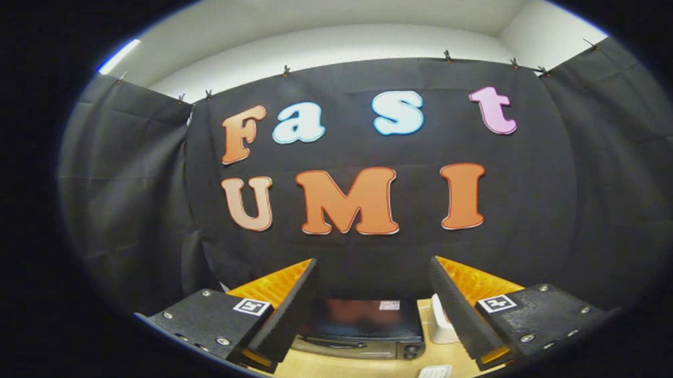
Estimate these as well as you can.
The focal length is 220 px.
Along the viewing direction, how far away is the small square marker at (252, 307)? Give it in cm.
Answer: 7.9 cm
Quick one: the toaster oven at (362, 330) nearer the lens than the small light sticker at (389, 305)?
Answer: yes
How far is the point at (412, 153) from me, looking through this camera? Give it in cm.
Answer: 76.8 cm
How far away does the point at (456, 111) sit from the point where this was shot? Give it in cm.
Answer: 72.2 cm
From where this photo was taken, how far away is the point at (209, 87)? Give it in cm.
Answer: 152.6 cm
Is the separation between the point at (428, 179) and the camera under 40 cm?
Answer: no
